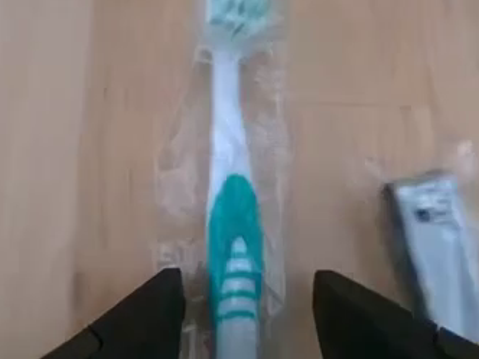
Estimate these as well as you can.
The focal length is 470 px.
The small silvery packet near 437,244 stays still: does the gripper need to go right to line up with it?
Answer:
Yes.
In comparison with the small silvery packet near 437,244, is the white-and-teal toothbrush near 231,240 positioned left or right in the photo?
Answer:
left
